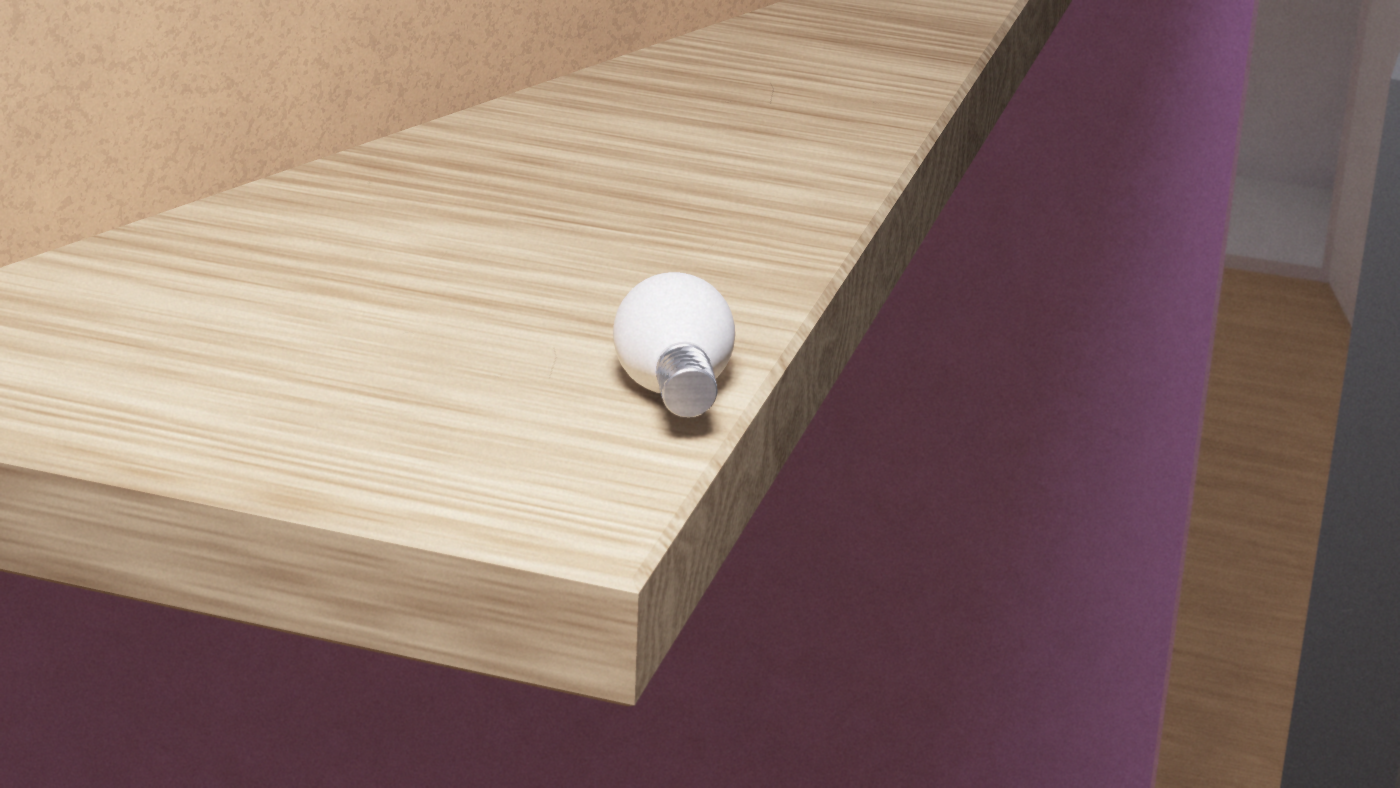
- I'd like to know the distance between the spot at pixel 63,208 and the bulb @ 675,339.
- 16.2cm
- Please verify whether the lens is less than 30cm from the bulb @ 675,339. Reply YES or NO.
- NO
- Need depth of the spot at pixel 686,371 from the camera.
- 63.1cm
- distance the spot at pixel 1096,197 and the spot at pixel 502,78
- 69.8cm
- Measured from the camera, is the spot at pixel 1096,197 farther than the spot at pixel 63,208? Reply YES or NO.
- YES
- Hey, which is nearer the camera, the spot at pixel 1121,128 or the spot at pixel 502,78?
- The spot at pixel 502,78
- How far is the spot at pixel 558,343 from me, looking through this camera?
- 68.0cm
